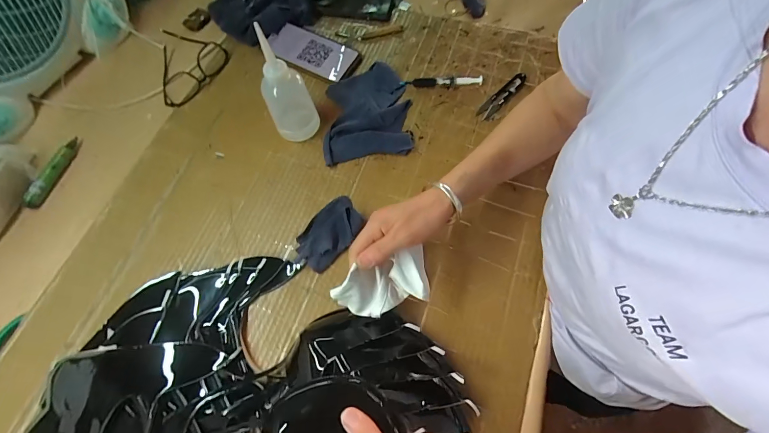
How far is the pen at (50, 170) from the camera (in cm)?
50.2
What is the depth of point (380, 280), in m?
0.349
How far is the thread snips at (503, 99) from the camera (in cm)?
52.6
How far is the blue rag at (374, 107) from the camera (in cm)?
51.5
